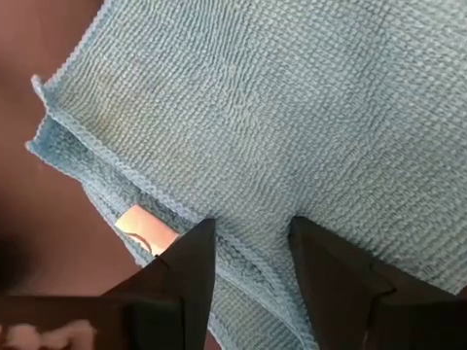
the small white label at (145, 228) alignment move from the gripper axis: left by 40 mm; down by 6 mm
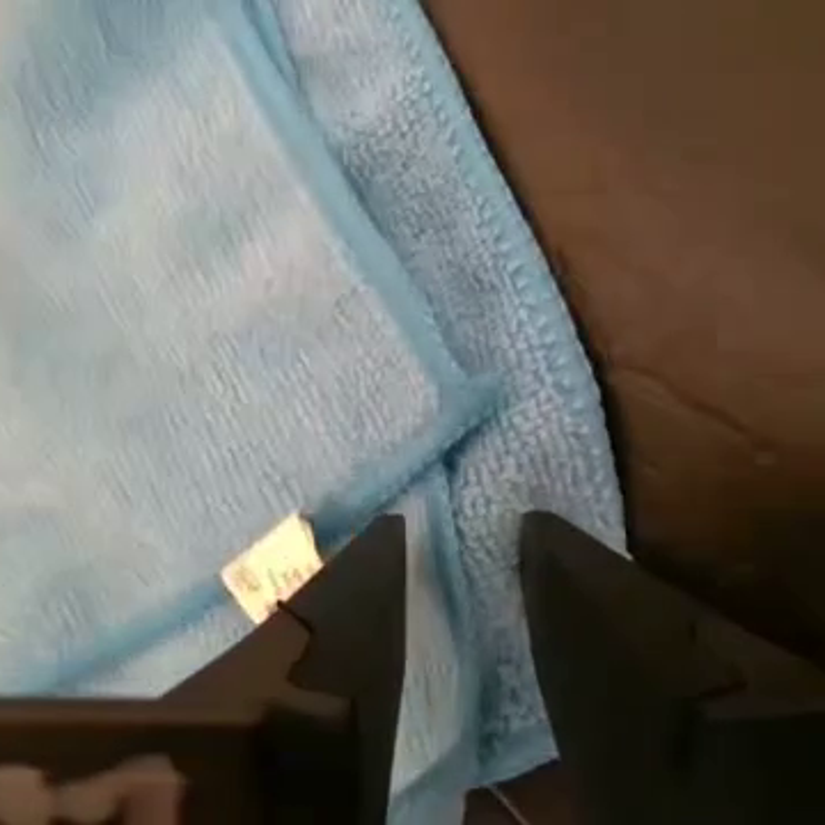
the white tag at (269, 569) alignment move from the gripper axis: left by 32 mm; down by 17 mm
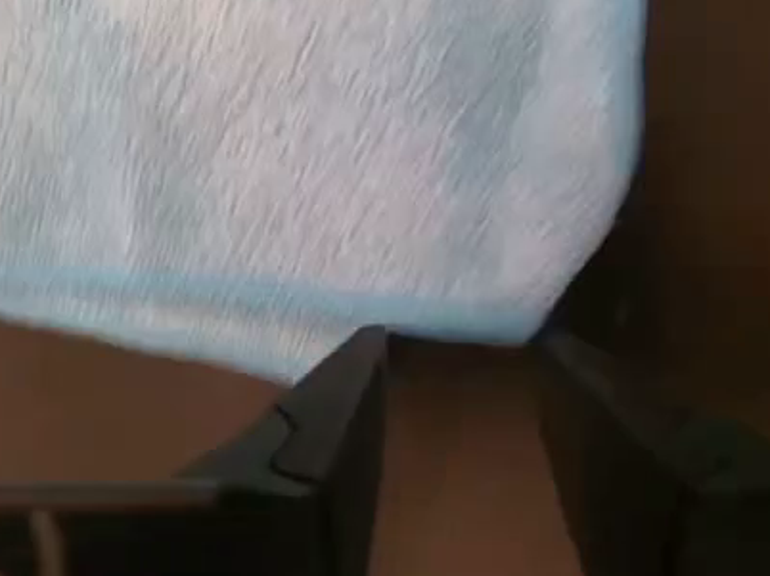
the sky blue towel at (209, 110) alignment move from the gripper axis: left by 52 mm; up by 38 mm
